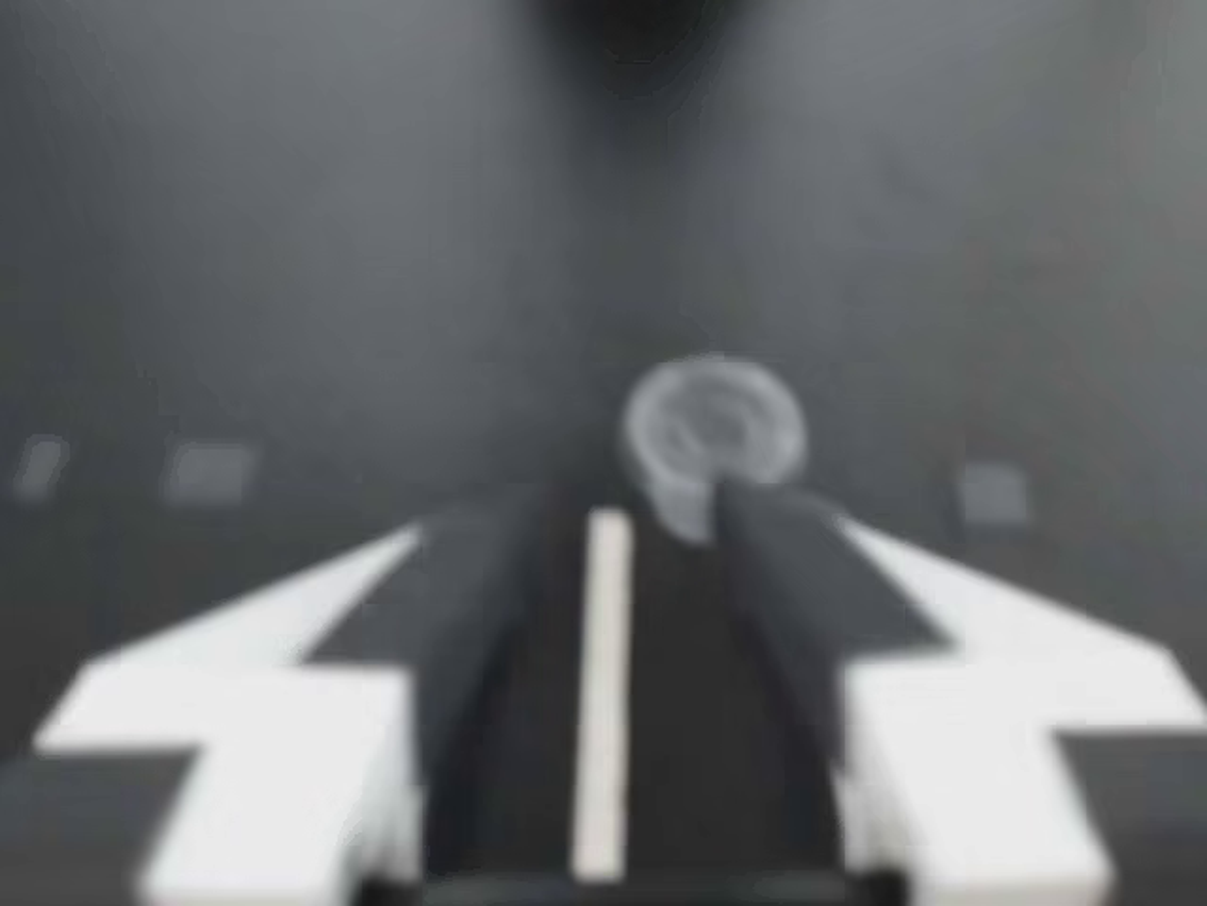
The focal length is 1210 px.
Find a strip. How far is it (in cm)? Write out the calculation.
Position in the image: (606, 680)
Edges: (579, 694), (628, 696)
Apparent span = √((628 - 579)² + (696 - 694)²) = 49 px
True span ≈ 1.2 cm
Depth = focal length × true span / apparent span = 1210 × 1.2 / 49 = 29.6 cm
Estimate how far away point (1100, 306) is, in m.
0.374
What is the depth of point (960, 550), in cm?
31.9
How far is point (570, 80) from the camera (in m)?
0.433
